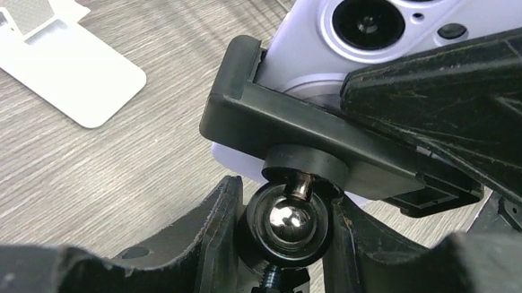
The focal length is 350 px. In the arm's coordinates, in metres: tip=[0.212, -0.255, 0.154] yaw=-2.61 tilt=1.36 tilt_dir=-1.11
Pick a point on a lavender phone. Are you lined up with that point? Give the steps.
Lavender phone: at (386, 1)
Spot straight below the gripper: (279, 188)
Error right in the image ≈ -0.008 m, after correcting for the viewing angle (in raw pixels, the point is right of the landing spot)
Error up in the image ≈ 0.008 m
Image right, in the arm's axes = (cos(yaw), sin(yaw)) = (cos(-2.61), sin(-2.61)) = (-0.862, -0.507)
Image up, in the arm's axes = (-sin(yaw), cos(yaw)) = (0.507, -0.862)
Move = error right * image right + error up * image up = -0.008 * (-0.862, -0.507) + 0.008 * (0.507, -0.862) = (0.011, -0.003) m
Goal = tip + move = (0.212, -0.255) + (0.011, -0.003) = (0.223, -0.258) m
Length of the move = sqrt(0.011^2 + (-0.003)^2) = 0.011 m
Lined up (within 0.02 m)? 0.011 < 0.02, so yes
